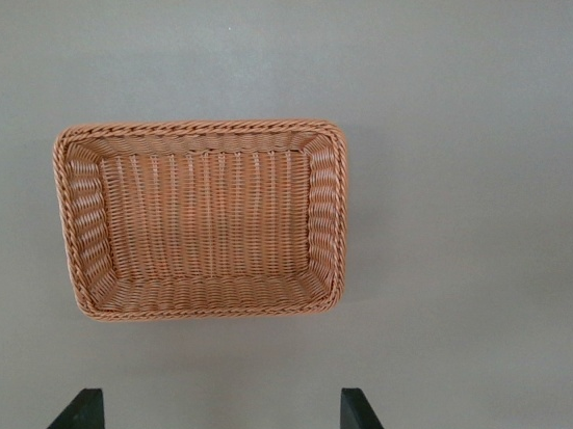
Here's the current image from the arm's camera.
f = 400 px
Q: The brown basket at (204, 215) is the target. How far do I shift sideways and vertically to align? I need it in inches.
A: Left by 2.0 inches and up by 2.7 inches.
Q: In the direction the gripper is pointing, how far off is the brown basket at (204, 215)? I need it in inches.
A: Around 15.3 inches.
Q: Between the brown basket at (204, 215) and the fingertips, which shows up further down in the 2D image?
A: The fingertips.
